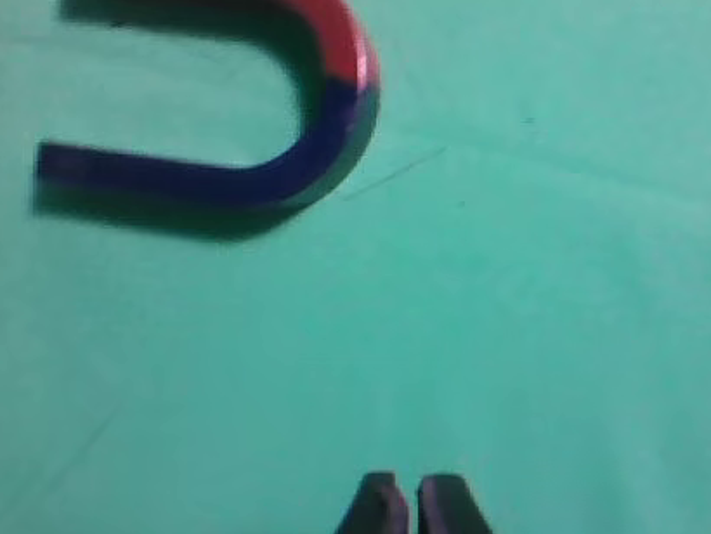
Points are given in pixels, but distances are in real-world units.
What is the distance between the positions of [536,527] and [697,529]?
4.4 centimetres

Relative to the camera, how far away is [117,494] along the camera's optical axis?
26.6 centimetres

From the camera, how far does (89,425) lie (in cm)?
26.9

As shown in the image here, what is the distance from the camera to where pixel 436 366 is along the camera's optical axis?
0.24 m

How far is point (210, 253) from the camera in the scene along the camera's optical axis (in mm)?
262

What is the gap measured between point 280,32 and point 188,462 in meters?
0.13

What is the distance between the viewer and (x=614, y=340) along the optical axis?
0.781ft

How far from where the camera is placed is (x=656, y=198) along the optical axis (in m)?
0.24

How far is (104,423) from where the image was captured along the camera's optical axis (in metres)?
0.27

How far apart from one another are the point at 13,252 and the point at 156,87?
69 millimetres

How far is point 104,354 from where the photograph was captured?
269mm

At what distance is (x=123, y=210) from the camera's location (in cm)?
26.8

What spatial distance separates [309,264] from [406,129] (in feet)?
0.16

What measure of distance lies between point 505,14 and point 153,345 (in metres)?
0.15

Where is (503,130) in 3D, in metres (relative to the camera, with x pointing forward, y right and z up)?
(0.254, 0.045, 0.041)

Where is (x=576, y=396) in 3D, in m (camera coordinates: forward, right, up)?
(0.236, 0.062, -0.036)

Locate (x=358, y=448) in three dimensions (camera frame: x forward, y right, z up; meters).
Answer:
(0.248, 0.001, -0.053)

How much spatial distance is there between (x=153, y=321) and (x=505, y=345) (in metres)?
0.11
